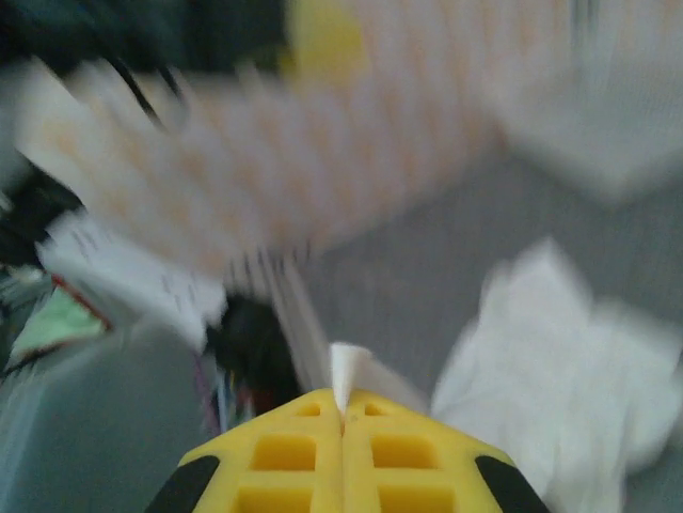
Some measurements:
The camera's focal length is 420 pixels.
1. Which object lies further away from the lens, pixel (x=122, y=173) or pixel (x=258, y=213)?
Pixel (x=258, y=213).
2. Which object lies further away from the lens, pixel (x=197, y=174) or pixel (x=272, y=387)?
Pixel (x=197, y=174).
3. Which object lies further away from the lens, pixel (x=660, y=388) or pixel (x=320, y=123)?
Pixel (x=320, y=123).
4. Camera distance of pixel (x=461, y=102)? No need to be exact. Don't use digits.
Thirty-one inches.
